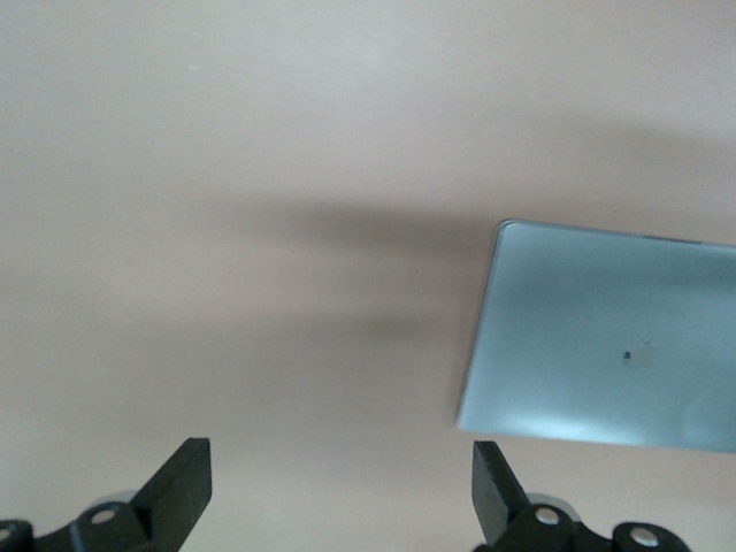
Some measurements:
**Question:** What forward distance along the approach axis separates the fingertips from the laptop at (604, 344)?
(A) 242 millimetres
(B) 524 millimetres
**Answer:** (A)

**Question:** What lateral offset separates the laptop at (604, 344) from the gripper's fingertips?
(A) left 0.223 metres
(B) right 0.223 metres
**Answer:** (B)

